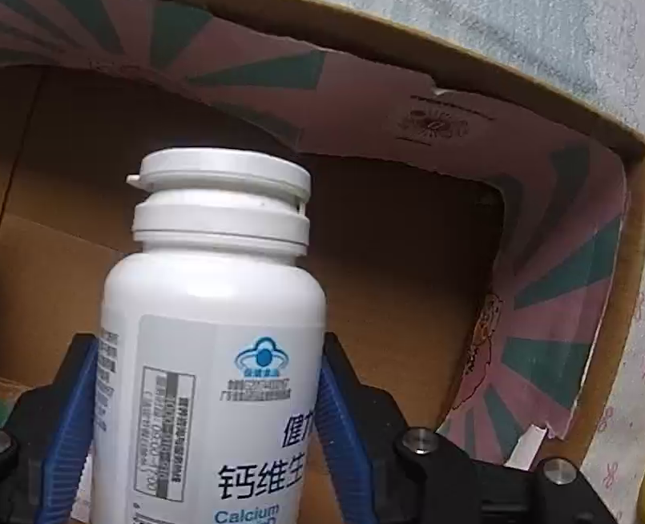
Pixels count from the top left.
* **pixel <327, 115> depth estimate (metres):** 0.15
* **Euclidean pixel <321, 298>–pixel <327, 115> (metres):** 0.07
* **camera range to pixel <119, 513> (metres):** 0.08
* **pixel <16, 16> depth (from camera) (metres):** 0.13
* **dist pixel <478, 263> to pixel <119, 513> (metres):** 0.17
